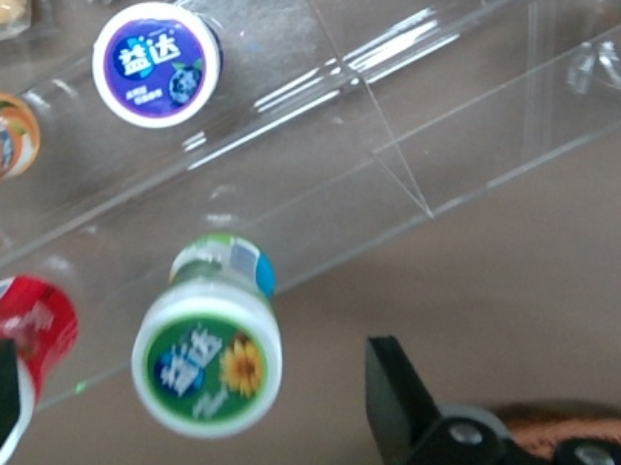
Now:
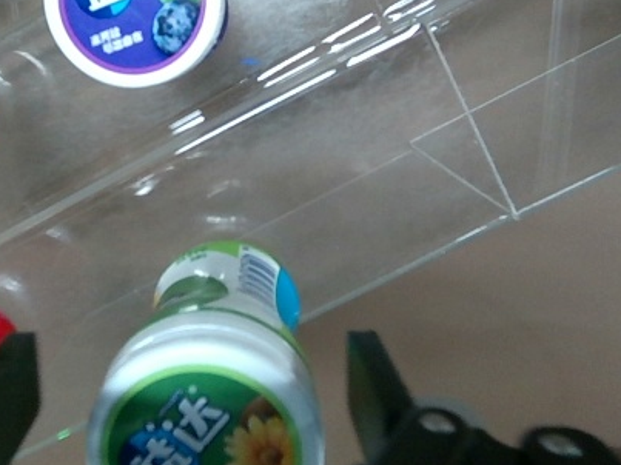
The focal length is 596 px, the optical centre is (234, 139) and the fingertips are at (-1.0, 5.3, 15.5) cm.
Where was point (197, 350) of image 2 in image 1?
[202, 303]
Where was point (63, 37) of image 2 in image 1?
[107, 94]
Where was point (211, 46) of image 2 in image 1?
[211, 94]
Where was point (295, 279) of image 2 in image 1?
[272, 261]
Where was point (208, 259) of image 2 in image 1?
[209, 247]
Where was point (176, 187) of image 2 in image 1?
[185, 194]
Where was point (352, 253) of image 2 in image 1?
[314, 242]
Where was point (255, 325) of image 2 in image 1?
[240, 289]
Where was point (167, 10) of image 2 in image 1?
[179, 74]
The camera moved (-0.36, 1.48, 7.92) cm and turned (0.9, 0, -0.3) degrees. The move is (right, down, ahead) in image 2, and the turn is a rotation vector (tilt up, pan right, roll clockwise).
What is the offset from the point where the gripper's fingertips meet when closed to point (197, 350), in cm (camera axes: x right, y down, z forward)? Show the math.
In image 1: (202, 303)
Lens distortion: small
Without the rotation = (202, 303) rotated by (-0.9, 0, 0.3) degrees = (201, 313)
Parallax in y = 313 - 350 = -37 px
Pixels from centre = 313 - 139 = 174 px
Depth = (focal length * move down - pixels from centre * move ahead) / parallax = (596 * 1.48 - 174 * 7.92) / (-37) = (882.08 - 1378.08) / (-37) = -496 / (-37) = 13.4 cm
Right of the camera = (x - centre x) * depth / focal length = (197 - 234) * 13.4 / 596 = -0.8 cm
Down from the camera = (y - centre y) * depth / focal length = (350 - 139) * 13.4 / 596 = 4.7 cm
Offset = (right, down, depth) - fingertips = (-0.8, 4.7, 13.4) - (-1.0, 5.3, 15.5) = (0.2, -0.6, -2.1) cm
Would the fingertips close on that exact spot? yes
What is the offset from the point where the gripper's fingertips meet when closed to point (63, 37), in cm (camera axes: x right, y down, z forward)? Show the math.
In image 1: (107, 94)
Lens distortion: small
Without the rotation = (107, 94) rotated by (-0.9, 0, 0.3) degrees = (107, 103)
Parallax in y = 103 - 37 = 66 px
Pixels from centre = 103 - 139 = -36 px
Depth = (focal length * move down - pixels from centre * move ahead) / parallax = (596 * 1.48 - (-36) * 7.92) / 66 = (882.08 - (-285.12)) / 66 = 1167.2 / 66 = 17.7 cm
Right of the camera = (x - centre x) * depth / focal length = (63 - 234) * 17.7 / 596 = -5.1 cm
Down from the camera = (y - centre y) * depth / focal length = (37 - 139) * 17.7 / 596 = -3.0 cm
Offset = (right, down, depth) - fingertips = (-5.1, -3.0, 17.7) - (-1.0, 5.3, 15.5) = (-4.1, -8.3, 2.2) cm
Would the fingertips close on that exact spot? no
